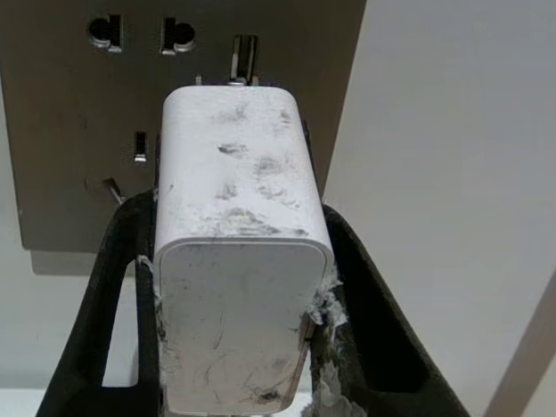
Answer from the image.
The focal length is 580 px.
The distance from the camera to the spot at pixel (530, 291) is 21 centimeters.
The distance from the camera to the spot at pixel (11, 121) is 14 centimeters.
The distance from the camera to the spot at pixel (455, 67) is 17 centimeters.
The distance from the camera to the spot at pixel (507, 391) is 23 centimeters.
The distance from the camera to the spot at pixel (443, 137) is 18 centimeters.
